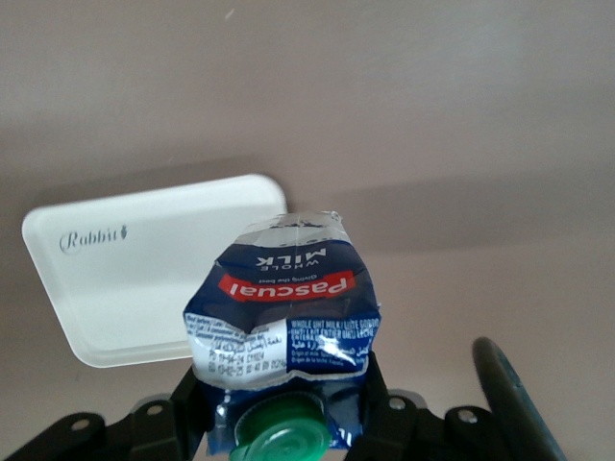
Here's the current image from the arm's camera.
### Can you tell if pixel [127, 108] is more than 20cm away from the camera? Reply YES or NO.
YES

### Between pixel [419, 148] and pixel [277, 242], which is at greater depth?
pixel [419, 148]

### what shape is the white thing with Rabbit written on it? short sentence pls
It's a rectangle with rounded corners.

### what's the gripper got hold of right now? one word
Milk

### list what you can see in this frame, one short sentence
A blue milk package with a green cap, a white tray, black gripper parts and a plain greyish surface.

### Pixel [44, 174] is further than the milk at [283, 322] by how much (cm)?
approx. 28.9cm

